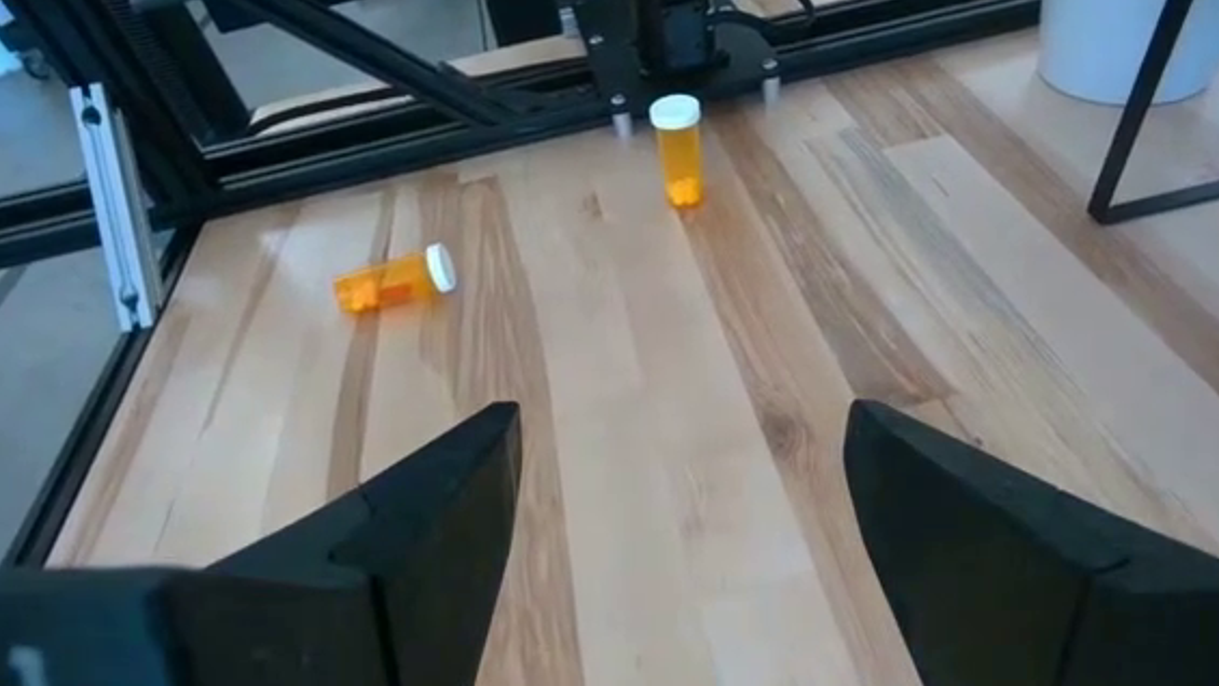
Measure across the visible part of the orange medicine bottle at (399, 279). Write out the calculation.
Physical size ≈ 6.8 cm
Edge pixels: (337, 299), (452, 264)
Size in the image = √((452 - 337)² + (299 - 264)²) = 120 px
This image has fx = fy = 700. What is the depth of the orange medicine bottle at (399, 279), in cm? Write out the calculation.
Depth = focal length · physical size / size in the image = 700 · 6.8 / 120 = 39.7 cm
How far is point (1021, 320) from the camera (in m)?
0.32
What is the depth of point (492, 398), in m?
0.34
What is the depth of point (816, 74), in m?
0.51
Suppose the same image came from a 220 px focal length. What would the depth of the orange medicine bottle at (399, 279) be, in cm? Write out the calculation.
Depth = focal length · physical size / size in the image = 220 · 6.8 / 120 = 12.5 cm
